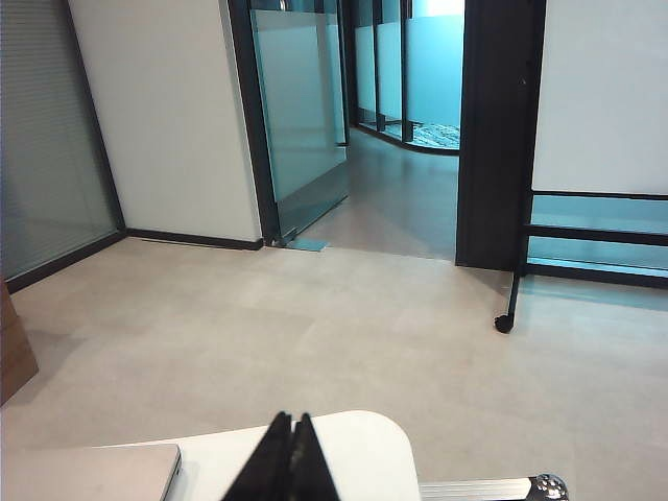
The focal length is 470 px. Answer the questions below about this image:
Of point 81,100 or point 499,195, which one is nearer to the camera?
point 499,195

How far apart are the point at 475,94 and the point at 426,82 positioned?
232.5 centimetres

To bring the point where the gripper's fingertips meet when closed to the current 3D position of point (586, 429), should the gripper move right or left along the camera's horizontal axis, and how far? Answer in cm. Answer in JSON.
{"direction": "right", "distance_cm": 67.0}

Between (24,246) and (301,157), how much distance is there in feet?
4.900

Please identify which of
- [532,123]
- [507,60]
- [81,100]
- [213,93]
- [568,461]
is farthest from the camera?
[81,100]

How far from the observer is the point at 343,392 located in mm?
1479

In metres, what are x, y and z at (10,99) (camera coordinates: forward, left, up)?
(2.239, 1.553, 0.704)

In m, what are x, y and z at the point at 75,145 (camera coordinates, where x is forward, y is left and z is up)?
(2.587, 1.434, 0.560)

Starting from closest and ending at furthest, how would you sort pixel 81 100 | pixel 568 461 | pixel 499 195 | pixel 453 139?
pixel 568 461 < pixel 499 195 < pixel 81 100 < pixel 453 139

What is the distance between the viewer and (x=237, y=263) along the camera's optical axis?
2445 millimetres

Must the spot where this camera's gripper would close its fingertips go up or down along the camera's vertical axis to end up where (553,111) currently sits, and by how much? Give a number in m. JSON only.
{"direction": "up", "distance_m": 0.496}

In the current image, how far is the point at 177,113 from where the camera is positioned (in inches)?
96.21

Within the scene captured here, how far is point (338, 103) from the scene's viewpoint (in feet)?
10.396

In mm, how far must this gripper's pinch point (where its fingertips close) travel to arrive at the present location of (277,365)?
1593

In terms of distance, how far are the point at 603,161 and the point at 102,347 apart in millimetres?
1920

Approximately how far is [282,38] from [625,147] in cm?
167.5

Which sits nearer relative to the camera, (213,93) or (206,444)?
(206,444)

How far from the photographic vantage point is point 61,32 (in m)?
2.435

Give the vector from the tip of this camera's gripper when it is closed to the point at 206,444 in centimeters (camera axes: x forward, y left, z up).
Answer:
(33.6, 11.2, -14.0)

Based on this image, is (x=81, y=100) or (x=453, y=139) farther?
(x=453, y=139)

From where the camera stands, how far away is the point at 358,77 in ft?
14.550

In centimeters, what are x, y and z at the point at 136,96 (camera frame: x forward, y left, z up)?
(250.1, 106.9, 79.8)

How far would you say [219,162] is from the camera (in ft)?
8.109

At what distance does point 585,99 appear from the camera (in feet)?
5.050

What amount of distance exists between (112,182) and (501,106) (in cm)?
221.0

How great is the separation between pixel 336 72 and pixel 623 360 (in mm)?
2369

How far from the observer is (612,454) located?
120.1 cm
